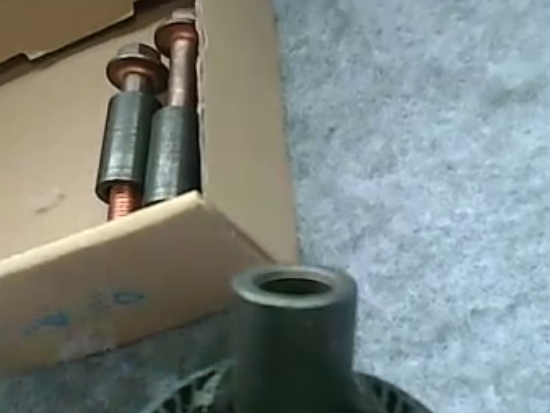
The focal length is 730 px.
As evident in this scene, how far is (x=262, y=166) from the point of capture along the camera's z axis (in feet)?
0.66

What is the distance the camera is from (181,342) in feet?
0.68

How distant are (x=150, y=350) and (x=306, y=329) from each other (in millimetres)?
121

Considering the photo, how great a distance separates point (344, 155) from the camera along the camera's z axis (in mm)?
214

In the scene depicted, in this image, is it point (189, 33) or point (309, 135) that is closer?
point (309, 135)

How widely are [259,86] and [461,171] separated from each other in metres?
0.06

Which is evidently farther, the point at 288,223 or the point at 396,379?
the point at 288,223

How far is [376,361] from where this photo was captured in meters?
0.18

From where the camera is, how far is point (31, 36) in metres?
0.29

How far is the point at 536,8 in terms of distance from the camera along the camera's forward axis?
8.16 inches

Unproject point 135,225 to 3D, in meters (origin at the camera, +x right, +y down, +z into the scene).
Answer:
(-0.031, 0.004, 0.166)

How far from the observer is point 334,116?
0.22 meters

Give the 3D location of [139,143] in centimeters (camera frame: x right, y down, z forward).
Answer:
(-4.2, -1.9, 23.3)

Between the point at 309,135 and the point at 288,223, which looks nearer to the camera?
the point at 288,223

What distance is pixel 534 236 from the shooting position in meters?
0.17

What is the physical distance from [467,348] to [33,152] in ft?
0.59

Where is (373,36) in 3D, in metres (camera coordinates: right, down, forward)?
(0.031, -0.053, 0.231)

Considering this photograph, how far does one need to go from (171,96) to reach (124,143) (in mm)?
21

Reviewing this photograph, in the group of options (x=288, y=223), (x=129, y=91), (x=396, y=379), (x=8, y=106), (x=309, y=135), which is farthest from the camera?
(x=8, y=106)

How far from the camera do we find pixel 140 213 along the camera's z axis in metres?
0.17

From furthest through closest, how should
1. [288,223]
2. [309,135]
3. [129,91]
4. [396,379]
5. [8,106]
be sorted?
1. [8,106]
2. [129,91]
3. [309,135]
4. [288,223]
5. [396,379]

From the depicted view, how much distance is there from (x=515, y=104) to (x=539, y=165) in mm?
21
